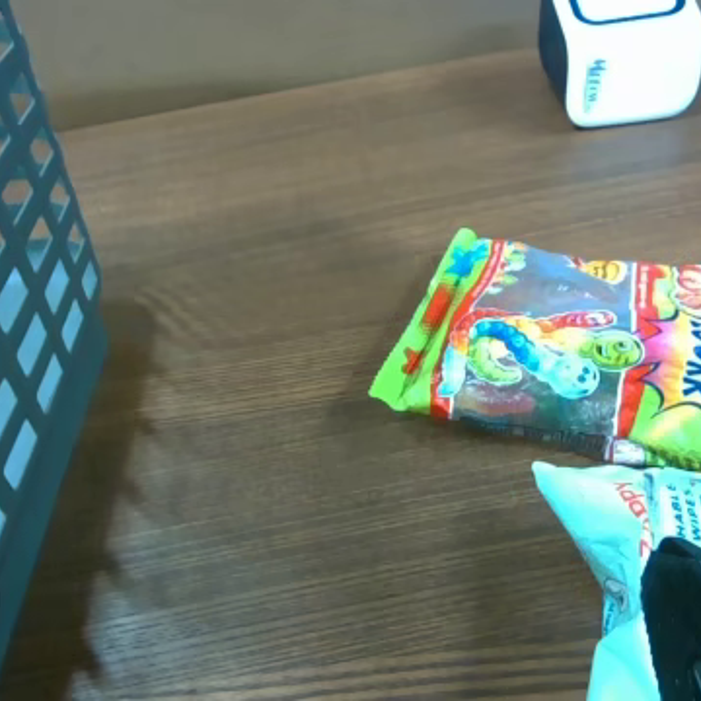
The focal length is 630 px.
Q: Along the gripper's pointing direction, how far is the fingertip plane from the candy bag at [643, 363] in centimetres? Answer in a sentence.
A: Along the gripper's pointing direction, the candy bag at [643, 363] lies ahead of the fingertips by 14.8 cm.
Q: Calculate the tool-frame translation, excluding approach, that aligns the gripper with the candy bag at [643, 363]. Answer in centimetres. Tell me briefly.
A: Move the gripper 12.5 cm right and 3.9 cm down.
